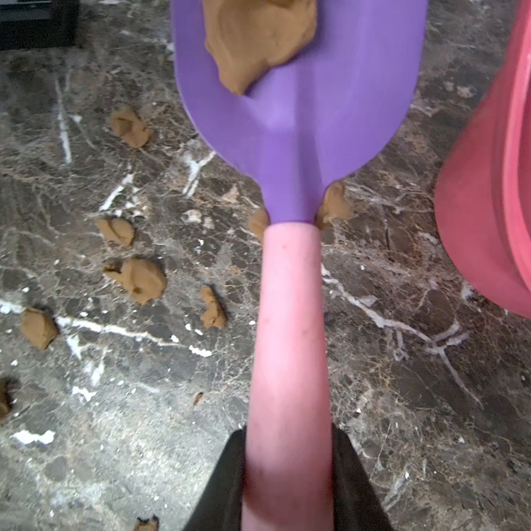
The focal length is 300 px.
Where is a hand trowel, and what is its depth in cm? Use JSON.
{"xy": [289, 322], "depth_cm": 7.9}
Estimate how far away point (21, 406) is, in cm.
22.4
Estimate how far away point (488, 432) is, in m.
0.209
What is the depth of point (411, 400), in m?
0.215
